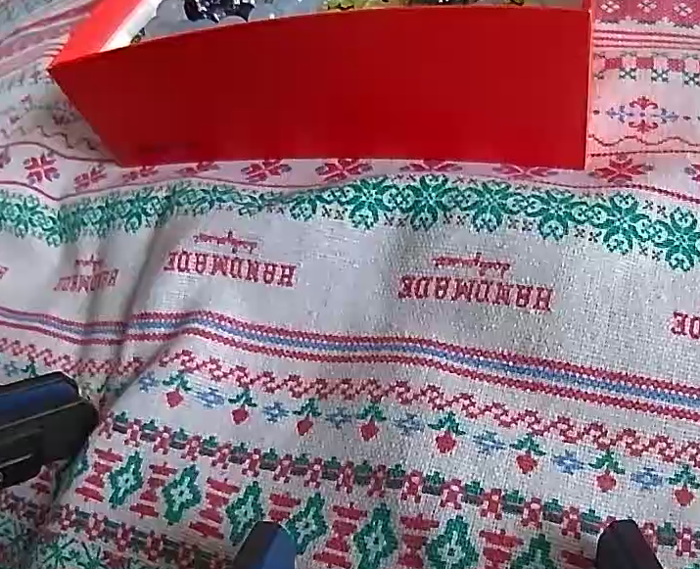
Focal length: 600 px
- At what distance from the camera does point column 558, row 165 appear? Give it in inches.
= 6.7
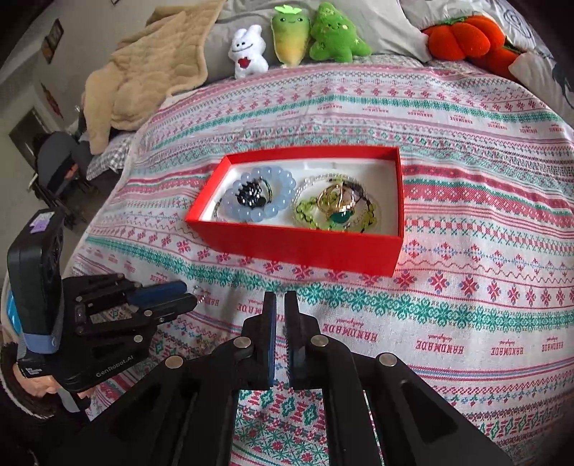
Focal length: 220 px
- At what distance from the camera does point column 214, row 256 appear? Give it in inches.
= 8.9
